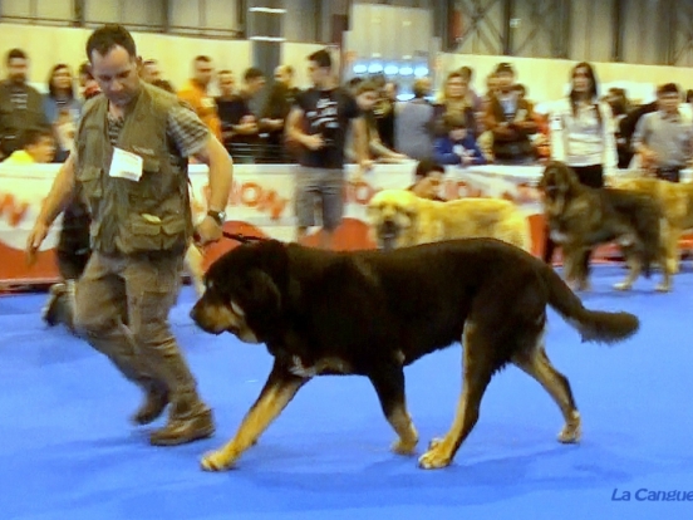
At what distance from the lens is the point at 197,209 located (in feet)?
25.7

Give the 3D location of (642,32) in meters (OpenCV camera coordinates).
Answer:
(7.58, -5.84, 25.38)

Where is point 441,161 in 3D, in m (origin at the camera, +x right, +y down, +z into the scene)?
(0.96, -0.99, 10.00)

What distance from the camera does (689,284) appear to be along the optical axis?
952 cm

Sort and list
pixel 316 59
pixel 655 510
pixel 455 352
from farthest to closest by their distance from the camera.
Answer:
pixel 316 59 > pixel 455 352 > pixel 655 510

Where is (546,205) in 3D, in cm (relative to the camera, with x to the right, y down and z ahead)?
(174, -47, 861)

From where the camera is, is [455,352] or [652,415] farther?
[455,352]

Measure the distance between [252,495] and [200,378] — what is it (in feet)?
6.40

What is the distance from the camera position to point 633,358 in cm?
614

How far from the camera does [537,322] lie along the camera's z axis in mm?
4121

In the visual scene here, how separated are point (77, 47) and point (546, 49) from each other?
38.0ft

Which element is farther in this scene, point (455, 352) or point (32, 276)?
point (32, 276)

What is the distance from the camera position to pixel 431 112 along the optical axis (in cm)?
1028

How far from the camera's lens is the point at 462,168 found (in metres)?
9.89

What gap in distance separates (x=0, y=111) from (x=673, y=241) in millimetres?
6420

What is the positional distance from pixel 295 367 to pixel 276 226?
529 centimetres

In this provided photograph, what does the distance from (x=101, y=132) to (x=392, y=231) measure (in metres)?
3.70

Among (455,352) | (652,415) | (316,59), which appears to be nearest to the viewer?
(652,415)

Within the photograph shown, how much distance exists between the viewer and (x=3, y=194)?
26.3 ft

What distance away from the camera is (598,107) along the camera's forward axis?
892 centimetres

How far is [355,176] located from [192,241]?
198 inches

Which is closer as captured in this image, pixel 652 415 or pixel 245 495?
pixel 245 495

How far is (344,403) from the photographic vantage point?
5.05 m
